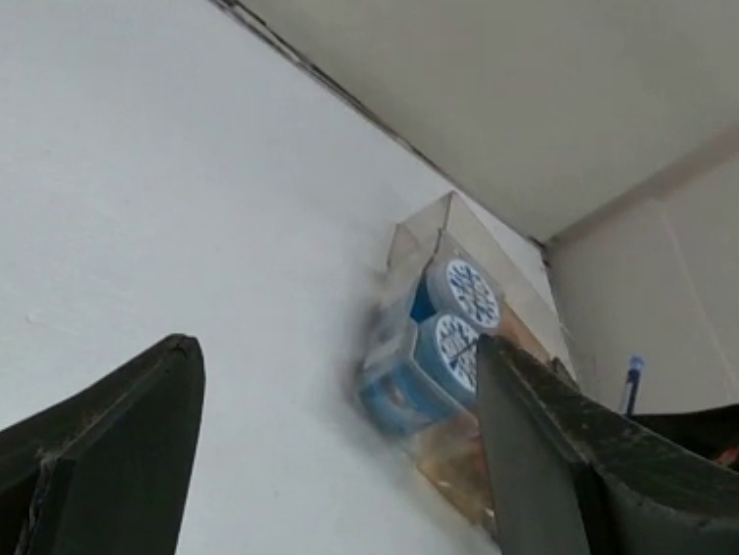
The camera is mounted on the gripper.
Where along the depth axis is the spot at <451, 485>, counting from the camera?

551 mm

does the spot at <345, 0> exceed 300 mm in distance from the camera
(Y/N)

Y

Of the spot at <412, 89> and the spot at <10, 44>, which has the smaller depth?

the spot at <10, 44>

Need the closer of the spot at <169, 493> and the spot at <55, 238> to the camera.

the spot at <169, 493>

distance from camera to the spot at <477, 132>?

850 mm

